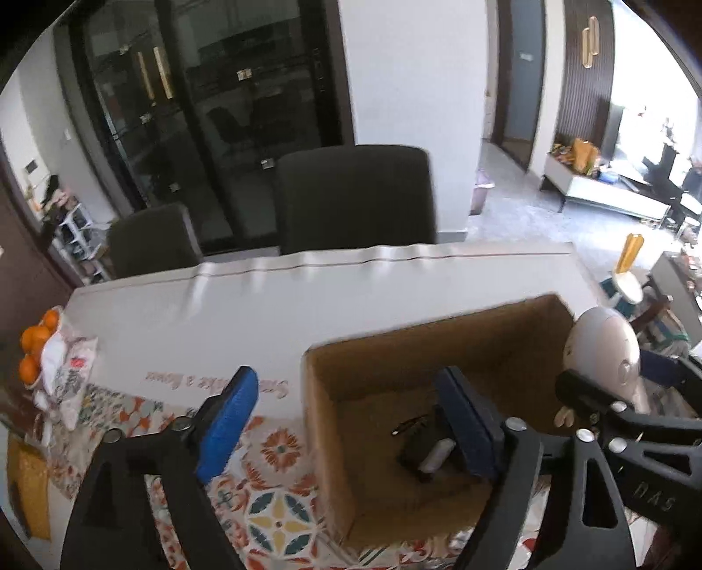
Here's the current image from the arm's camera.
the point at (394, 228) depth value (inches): 23.9
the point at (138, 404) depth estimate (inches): 12.8
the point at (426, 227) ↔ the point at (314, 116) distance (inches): 34.4
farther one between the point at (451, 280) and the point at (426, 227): point at (426, 227)
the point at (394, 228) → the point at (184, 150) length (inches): 51.6
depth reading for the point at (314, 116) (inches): 40.9
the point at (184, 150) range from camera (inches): 44.3
